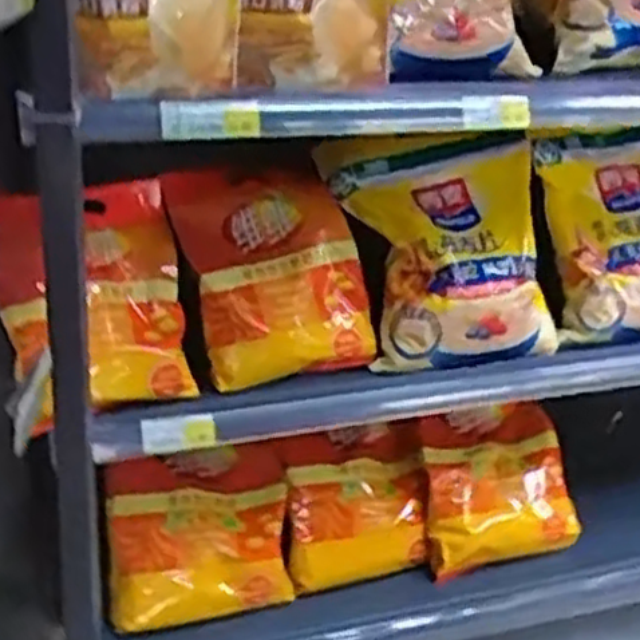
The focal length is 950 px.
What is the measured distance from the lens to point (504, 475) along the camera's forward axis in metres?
1.411

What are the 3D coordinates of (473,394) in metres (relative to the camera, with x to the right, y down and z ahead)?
(0.200, 0.097, 1.262)

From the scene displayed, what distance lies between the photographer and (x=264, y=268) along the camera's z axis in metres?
1.174

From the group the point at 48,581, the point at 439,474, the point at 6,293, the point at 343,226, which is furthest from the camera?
the point at 48,581

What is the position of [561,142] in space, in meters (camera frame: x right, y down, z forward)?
(0.333, -0.245, 1.319)

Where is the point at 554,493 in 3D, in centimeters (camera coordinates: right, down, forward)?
(34.4, 25.3, 142.2)

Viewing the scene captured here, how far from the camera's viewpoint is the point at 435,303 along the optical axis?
117.6cm

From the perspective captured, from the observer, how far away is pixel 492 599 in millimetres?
1416

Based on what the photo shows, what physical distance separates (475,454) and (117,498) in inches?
20.58

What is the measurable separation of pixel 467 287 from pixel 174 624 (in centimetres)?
57.5

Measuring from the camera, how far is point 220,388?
3.795ft

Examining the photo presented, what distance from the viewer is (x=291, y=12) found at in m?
1.012

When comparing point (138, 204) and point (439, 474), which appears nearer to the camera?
point (138, 204)

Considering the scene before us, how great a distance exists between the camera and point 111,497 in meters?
1.214

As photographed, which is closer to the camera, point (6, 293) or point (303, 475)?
point (6, 293)

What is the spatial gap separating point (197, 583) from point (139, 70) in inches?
26.63

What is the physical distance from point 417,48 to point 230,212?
301mm

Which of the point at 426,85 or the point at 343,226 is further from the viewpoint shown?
the point at 343,226

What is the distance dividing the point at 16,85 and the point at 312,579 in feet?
2.477

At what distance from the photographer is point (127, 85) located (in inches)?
35.54

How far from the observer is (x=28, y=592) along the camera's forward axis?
1531mm

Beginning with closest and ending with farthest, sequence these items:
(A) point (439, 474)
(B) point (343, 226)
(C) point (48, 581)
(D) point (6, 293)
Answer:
(D) point (6, 293), (B) point (343, 226), (A) point (439, 474), (C) point (48, 581)

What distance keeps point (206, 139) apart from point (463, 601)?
78.6 cm
